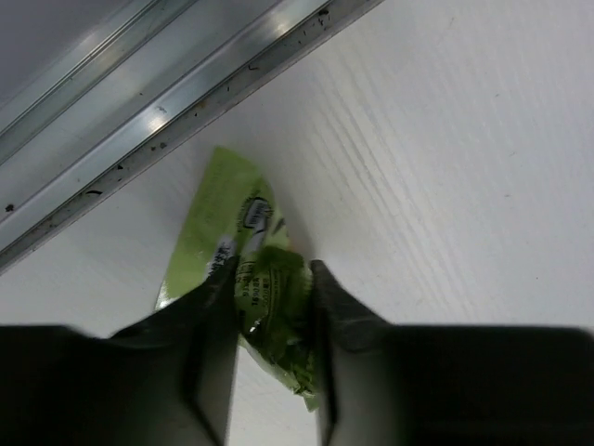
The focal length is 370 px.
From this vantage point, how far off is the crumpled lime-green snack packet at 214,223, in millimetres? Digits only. 134
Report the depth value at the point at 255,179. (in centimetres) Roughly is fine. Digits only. 13
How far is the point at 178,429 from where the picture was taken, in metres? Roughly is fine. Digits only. 0.07
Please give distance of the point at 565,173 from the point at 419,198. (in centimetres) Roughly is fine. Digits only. 6
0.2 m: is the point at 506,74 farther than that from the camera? Nope
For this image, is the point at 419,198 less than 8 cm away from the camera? Nope
